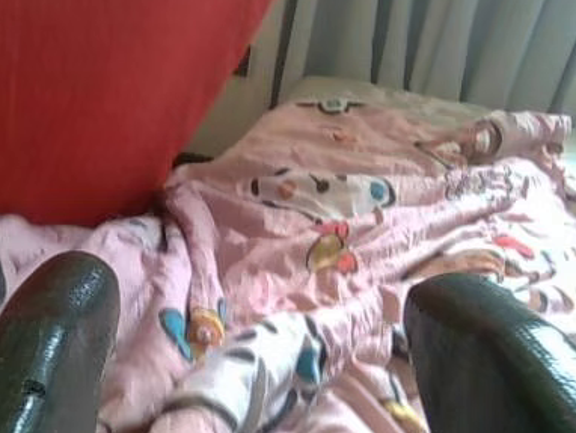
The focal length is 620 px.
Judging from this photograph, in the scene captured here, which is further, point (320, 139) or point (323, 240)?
point (320, 139)

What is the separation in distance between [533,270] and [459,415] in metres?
0.80

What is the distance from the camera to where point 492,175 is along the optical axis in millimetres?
1064

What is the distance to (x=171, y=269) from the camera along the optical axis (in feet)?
1.89

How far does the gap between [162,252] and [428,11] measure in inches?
45.97

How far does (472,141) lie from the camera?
1.17 meters

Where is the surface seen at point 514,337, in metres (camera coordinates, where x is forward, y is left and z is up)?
(0.077, -0.027, -0.015)

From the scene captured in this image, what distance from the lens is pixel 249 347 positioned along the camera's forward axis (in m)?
0.46

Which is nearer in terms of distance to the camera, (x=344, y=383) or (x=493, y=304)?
(x=493, y=304)

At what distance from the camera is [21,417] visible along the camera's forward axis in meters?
0.06

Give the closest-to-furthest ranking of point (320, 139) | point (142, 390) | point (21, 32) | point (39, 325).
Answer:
point (39, 325) → point (21, 32) → point (142, 390) → point (320, 139)

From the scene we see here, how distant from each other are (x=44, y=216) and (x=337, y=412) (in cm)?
34.1

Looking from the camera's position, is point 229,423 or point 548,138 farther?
point 548,138

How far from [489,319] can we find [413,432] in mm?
407

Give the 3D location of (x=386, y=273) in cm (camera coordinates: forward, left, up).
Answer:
(75.0, -11.7, -7.0)

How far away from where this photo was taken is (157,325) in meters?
0.48

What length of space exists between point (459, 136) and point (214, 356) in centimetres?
85.1

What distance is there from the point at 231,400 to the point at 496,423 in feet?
1.16

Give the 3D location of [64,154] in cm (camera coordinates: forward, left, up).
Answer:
(53.5, 20.1, 5.5)

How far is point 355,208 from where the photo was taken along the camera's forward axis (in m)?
0.90

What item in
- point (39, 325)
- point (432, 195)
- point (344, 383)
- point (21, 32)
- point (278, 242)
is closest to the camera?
point (39, 325)

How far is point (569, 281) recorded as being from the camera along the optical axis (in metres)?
0.81

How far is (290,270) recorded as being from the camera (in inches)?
28.19
